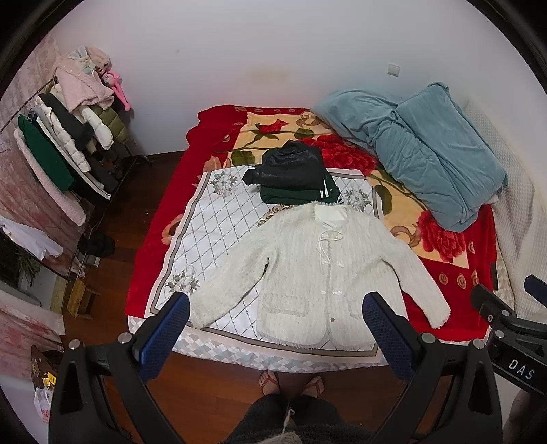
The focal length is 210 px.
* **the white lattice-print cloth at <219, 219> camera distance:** 31.8 inches
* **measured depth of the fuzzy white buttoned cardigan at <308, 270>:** 26.9 inches
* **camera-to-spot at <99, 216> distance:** 50.6 inches
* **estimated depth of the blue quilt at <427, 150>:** 28.9 inches
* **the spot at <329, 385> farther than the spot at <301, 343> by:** 10.3 inches
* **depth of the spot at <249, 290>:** 25.8 inches
